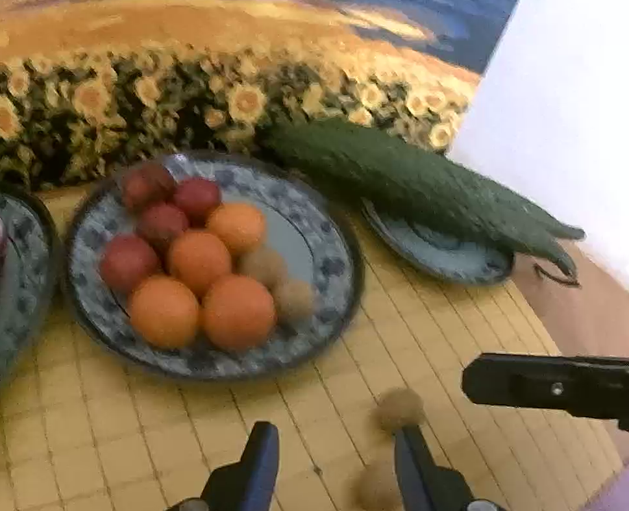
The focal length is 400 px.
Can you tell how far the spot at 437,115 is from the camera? It's roughly 35.4 centimetres from the lens.
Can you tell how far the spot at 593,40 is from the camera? It's roughly 28.8 centimetres from the lens.
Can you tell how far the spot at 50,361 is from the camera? It's roughly 16.3 centimetres from the lens.
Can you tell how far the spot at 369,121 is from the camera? It's roughly 33.2 centimetres from the lens.
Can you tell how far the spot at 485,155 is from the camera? It's roughly 41.7 centimetres from the lens.
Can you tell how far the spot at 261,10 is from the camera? It's roughly 23.1 centimetres from the lens.
